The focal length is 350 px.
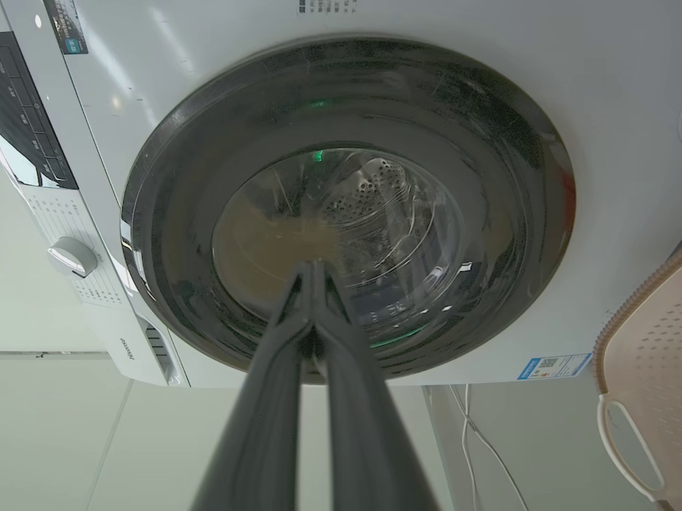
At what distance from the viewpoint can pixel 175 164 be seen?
0.296 meters

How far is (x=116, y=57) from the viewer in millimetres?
276

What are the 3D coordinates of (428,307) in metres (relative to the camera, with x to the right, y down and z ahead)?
(0.121, 0.072, 0.506)

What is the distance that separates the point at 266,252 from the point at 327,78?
0.245 m

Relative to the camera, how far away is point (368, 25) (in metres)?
0.283

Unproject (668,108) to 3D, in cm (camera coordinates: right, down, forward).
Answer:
(32.9, -14.8, 36.7)

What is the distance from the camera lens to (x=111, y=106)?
300 millimetres

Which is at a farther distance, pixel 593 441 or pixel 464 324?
pixel 593 441

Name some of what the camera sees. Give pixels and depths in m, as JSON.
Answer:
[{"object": "basket", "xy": [658, 355], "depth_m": 0.475}]

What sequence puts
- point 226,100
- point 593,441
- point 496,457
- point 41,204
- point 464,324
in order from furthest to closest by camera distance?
point 496,457, point 593,441, point 464,324, point 41,204, point 226,100

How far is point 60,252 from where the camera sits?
393 mm

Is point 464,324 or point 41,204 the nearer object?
point 41,204

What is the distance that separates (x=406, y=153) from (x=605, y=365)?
393 millimetres

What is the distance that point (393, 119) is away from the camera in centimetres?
30.4

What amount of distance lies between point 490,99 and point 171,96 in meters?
0.271

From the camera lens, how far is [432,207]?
0.428m

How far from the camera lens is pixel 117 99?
0.975 ft

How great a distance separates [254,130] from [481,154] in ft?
0.674
